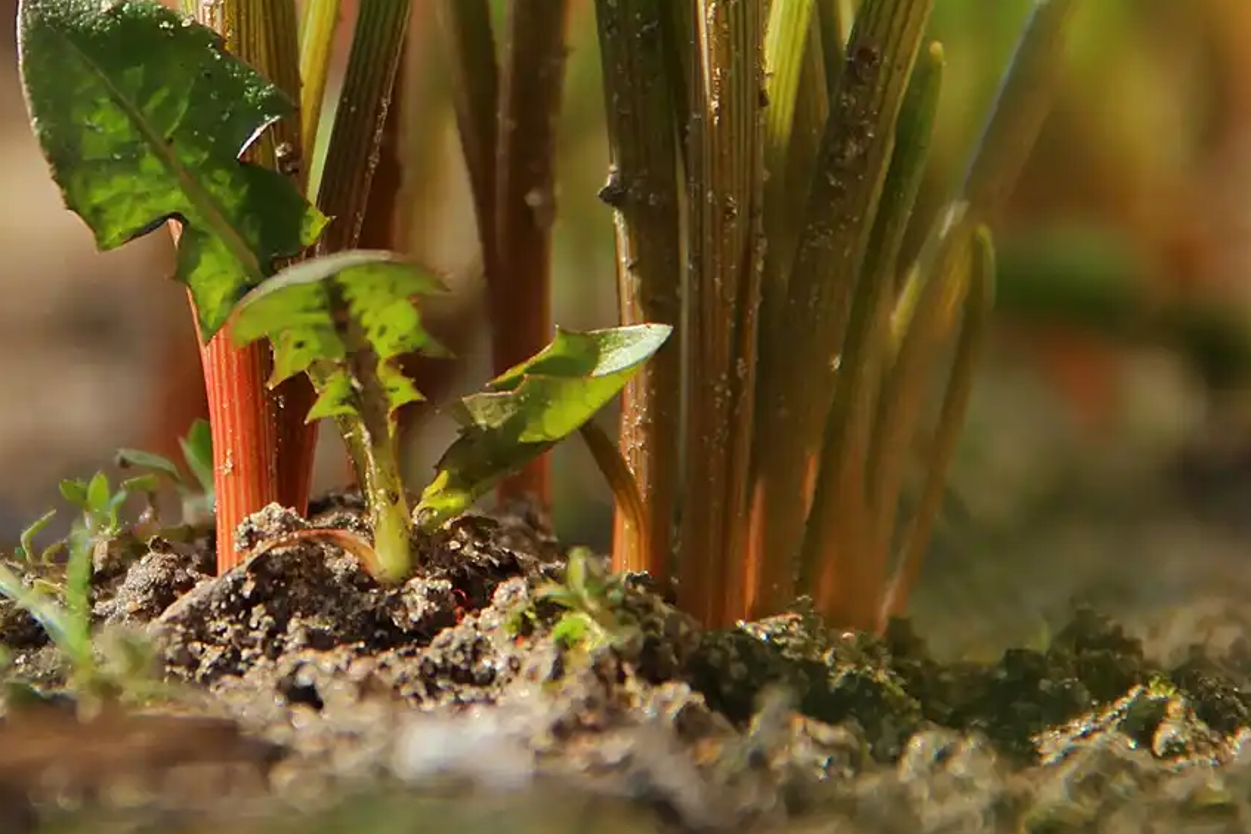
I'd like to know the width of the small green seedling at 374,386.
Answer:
29 mm
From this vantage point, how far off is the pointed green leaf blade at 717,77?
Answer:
217 mm
